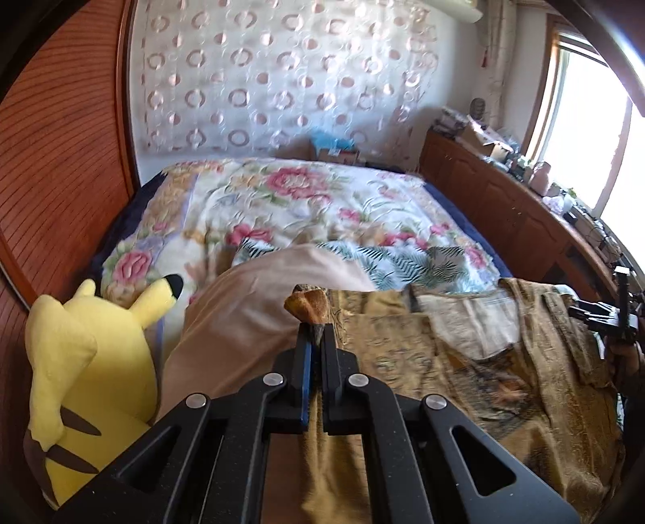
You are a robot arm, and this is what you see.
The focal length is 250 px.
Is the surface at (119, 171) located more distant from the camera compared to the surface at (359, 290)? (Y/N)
Y
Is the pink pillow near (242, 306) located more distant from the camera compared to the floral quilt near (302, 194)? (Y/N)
N
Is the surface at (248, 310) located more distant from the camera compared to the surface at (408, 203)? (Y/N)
N
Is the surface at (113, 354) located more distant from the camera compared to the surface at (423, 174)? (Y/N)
N
